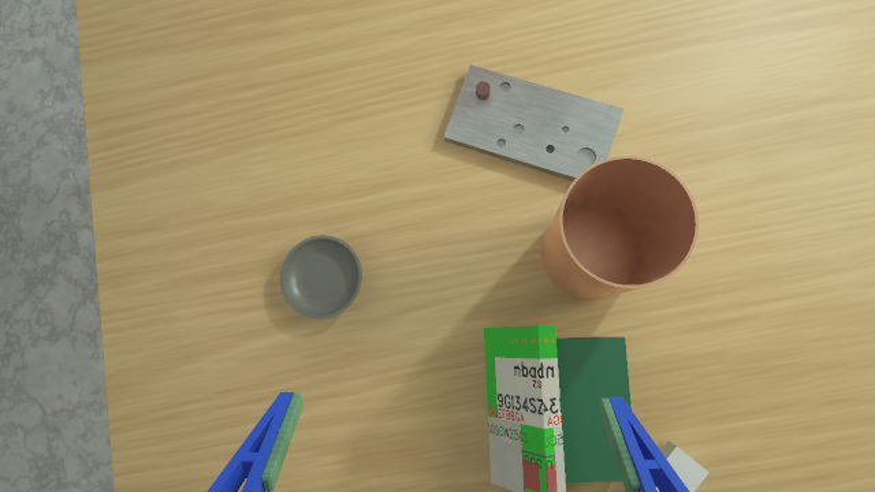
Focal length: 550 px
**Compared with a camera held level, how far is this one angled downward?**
79°

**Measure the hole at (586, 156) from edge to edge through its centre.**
0.018 m

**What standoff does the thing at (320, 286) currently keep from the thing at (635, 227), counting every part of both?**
0.166 m

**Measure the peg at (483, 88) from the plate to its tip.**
0.011 m

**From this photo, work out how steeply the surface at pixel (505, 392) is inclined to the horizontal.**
56°

